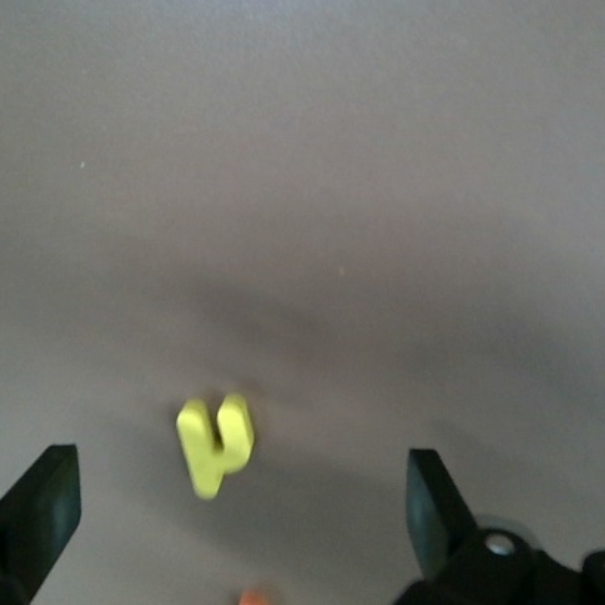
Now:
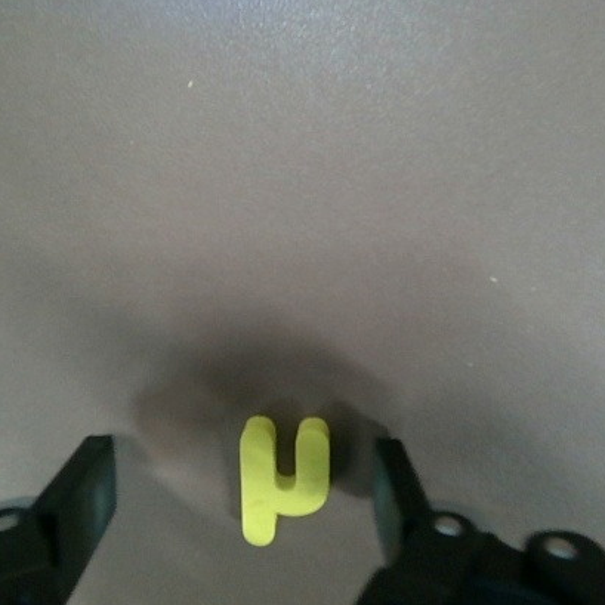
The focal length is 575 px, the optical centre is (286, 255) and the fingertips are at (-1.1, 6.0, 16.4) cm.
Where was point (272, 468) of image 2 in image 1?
[208, 438]
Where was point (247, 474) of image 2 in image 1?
[189, 443]
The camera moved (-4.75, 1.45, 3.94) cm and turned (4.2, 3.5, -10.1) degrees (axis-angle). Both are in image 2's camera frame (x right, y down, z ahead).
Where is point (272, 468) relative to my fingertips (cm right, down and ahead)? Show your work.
In image 1: (208, 438)
Lens distortion: small
Corrected for the turn = (208, 438) rotated by (-4.2, -3.5, 10.1) degrees = (134, 467)
Disparity in x = 134 - 272 = -138 px
Pixels from centre = 134 - 286 = -152 px
Depth = (focal length · move right - pixels from centre · move ahead) / disparity = (575 · (-4.75) - (-152) · 3.94) / (-138) = (-2731.25 - (-598.88)) / (-138) = -2132.37 / (-138) = 15.5 cm
Right of the camera = (x - centre x) · depth / focal length = (272 - 286) · 15.5 / 575 = -0.4 cm
Down from the camera = (y - centre y) · depth / focal length = (468 - 255) · 15.5 / 575 = 5.7 cm
Offset = (right, down, depth) - fingertips = (-0.4, 5.7, 15.5) - (-1.1, 6.0, 16.4) = (0.7, -0.3, -0.9) cm
Is that point where the fingertips would close? yes
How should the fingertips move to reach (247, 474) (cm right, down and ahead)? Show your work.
In image 1: (189, 443)
Lens distortion: small
Corrected for the turn = (189, 443) rotated by (-4.2, -3.5, 10.1) degrees = (113, 470)
Disparity in x = 113 - 247 = -134 px
Pixels from centre = 113 - 286 = -173 px
Depth = (focal length · move right - pixels from centre · move ahead) / disparity = (575 · (-4.75) - (-173) · 3.94) / (-134) = (-2731.25 - (-681.62)) / (-134) = -2049.63 / (-134) = 15.3 cm
Right of the camera = (x - centre x) · depth / focal length = (247 - 286) · 15.3 / 575 = -1.0 cm
Down from the camera = (y - centre y) · depth / focal length = (474 - 255) · 15.3 / 575 = 5.8 cm
Offset = (right, down, depth) - fingertips = (-1.0, 5.8, 15.3) - (-1.1, 6.0, 16.4) = (0.1, -0.2, -1.1) cm
Is that point where the fingertips would close? yes
